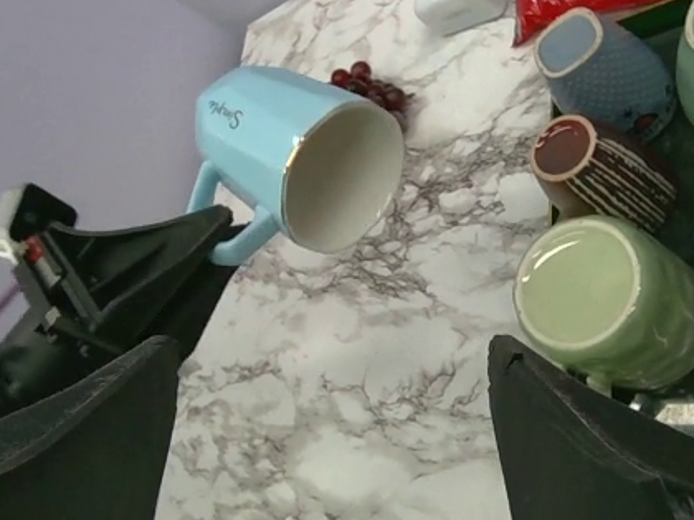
The camera's distance to pixel column 197, row 58 comes out to 88 cm.
The distance between the lens and pixel column 96, row 38 is 79 cm.
From the look of it, pixel column 182, row 288 is 33 cm from the camera.
Pixel column 58, row 23 has a depth from the camera of 76 cm.
Pixel column 20, row 401 has a depth from the camera of 32 cm.
The distance between the lens and pixel column 228, row 372 is 70 cm.
From the lens, pixel column 275, row 339 is about 66 cm away.
